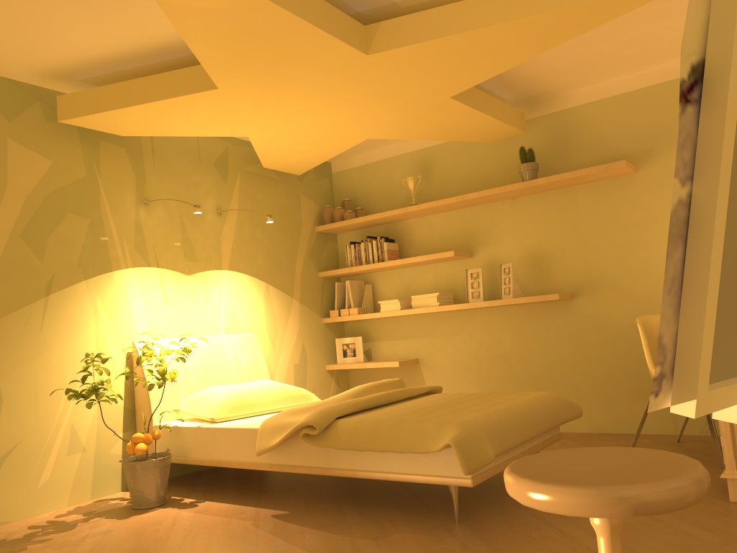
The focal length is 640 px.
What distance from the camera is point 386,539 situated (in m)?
2.53

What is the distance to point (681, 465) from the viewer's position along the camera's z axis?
1.11m

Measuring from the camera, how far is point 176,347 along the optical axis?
4147mm

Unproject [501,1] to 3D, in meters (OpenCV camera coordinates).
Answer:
(0.60, -1.24, 2.88)

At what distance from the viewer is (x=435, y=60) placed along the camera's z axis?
3.22 meters

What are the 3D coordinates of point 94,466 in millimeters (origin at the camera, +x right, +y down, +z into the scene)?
(-1588, 1100, 3702)

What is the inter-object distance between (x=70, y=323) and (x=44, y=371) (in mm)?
307

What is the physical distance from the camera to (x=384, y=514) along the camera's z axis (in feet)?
9.46

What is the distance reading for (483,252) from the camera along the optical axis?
4948 millimetres

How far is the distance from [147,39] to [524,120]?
8.61 feet

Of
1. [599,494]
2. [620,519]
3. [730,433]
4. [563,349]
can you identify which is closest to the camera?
[599,494]

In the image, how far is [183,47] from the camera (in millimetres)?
3373

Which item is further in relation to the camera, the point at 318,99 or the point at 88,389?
the point at 318,99

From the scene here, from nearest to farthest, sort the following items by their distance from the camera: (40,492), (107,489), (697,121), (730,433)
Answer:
(697,121), (730,433), (40,492), (107,489)

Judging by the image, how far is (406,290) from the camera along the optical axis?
536cm

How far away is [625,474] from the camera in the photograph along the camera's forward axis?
1.16m

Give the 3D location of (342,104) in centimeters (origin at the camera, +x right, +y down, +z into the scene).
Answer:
(-15, -100, 371)

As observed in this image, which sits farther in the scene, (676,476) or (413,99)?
(413,99)

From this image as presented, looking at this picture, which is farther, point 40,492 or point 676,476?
point 40,492

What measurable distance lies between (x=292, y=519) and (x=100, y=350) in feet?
5.51

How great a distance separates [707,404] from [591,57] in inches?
154

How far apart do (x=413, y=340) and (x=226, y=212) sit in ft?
6.04

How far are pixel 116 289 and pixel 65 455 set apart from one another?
101 cm
